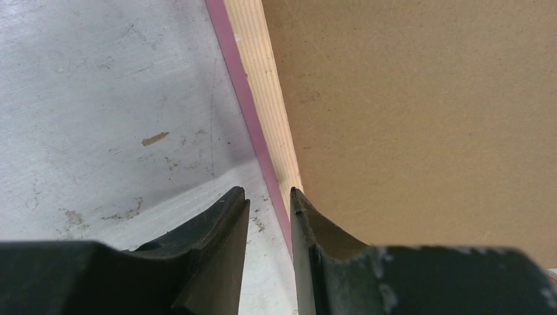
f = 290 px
Tell me the distance from the camera to pixel 185,48.
1. 0.121 meters
2. 0.195 meters
3. 0.046 meters
4. 0.075 meters
1.
Depth estimate for pixel 199,141, please.
1. 0.089 meters
2. 0.144 meters
2.
Order pixel 129,182 and pixel 480,71 by distance to the camera: which is closest?
1. pixel 129,182
2. pixel 480,71
1.
How far is pixel 185,48 to pixel 13,167?
1. 0.116 meters
2. 0.081 meters
2.
Tell me the distance from the camera to pixel 367,140.
1. 0.312 meters
2. 0.178 meters
2.
What's the z-distance of pixel 13,167 from the camera?
1. 0.107 meters
2. 0.223 meters
3. 0.052 meters
4. 0.025 meters
1.
Can you tell how far pixel 143,117 is from the camera?
1. 0.258 meters
2. 0.124 meters
3. 0.060 meters
2.
